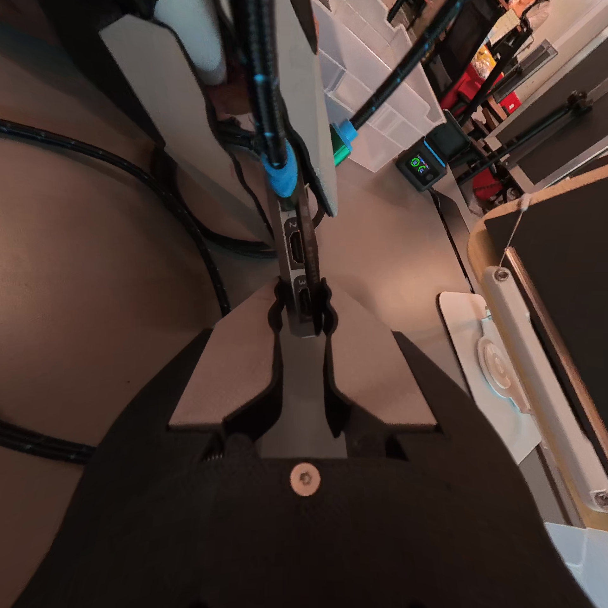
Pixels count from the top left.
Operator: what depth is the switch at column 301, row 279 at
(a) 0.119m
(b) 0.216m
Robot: a
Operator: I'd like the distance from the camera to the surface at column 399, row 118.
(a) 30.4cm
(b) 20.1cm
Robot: a
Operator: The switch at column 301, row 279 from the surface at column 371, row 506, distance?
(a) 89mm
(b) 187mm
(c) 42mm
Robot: a
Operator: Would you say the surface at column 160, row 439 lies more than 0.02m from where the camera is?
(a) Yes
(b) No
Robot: a
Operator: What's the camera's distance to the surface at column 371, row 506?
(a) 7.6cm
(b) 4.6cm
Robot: b
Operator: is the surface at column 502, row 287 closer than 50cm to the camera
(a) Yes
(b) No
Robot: a
